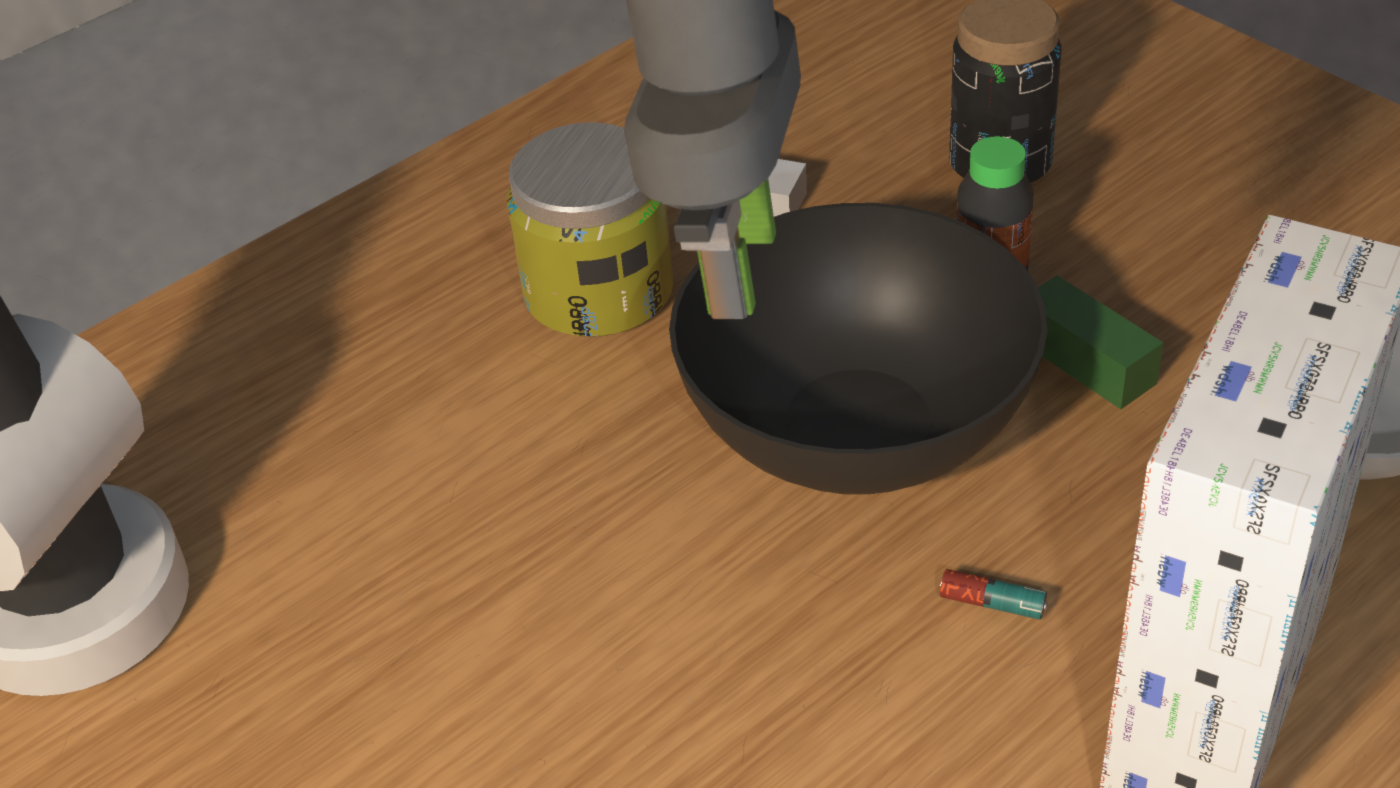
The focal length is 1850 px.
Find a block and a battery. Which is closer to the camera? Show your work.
Block: at (1098, 344), depth ≈ 98.7 cm
Battery: at (993, 594), depth ≈ 89.2 cm
Depths: 89.2 < 98.7
Closer to the camera: battery
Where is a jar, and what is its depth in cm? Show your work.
Location: (1005, 80)
Opposite edges: (952, 87), (1057, 92)
Size in pixels = √((1057 − 952)² + (92 − 87)²) = 105 px
Physical size ≈ 6.1 cm
Depth = focal length × physical size / size in pixels = 1850 × 6.1 / 105 = 107.5 cm
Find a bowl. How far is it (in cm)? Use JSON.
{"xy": [864, 348], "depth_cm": 103.0}
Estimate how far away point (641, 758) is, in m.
0.852
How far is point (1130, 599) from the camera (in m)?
0.716
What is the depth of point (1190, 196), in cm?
112.0
